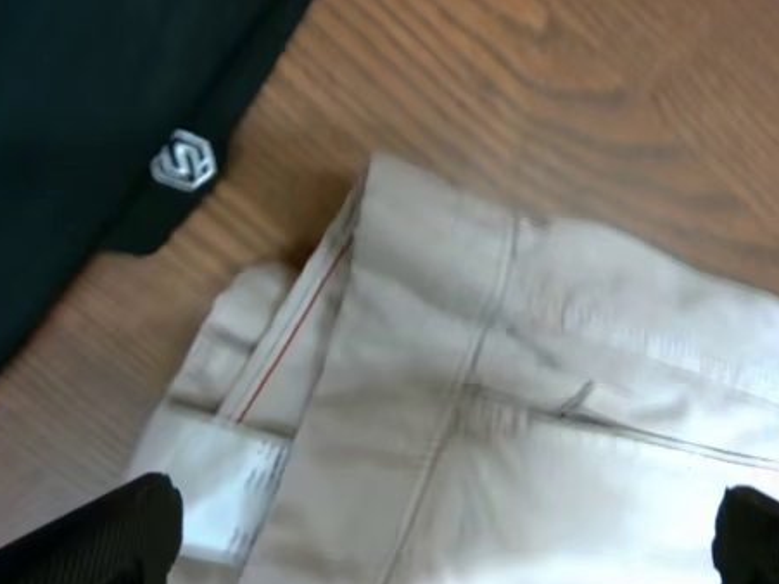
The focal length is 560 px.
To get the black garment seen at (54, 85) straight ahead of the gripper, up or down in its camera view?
up

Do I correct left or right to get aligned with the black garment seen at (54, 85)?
left

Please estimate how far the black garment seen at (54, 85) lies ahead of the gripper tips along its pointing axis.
106 millimeters

